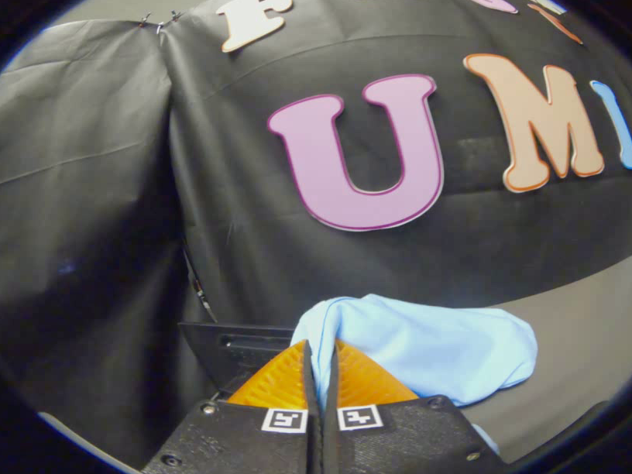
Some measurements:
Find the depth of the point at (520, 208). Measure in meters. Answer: 0.334 meters
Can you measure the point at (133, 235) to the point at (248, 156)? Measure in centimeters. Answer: 28.7 centimeters
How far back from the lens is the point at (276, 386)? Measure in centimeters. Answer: 8.6 centimeters
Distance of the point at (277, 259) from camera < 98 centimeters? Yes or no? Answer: yes
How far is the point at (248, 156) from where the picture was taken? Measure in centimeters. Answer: 46.3 centimeters
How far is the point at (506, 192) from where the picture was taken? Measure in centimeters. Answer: 33.5 centimeters
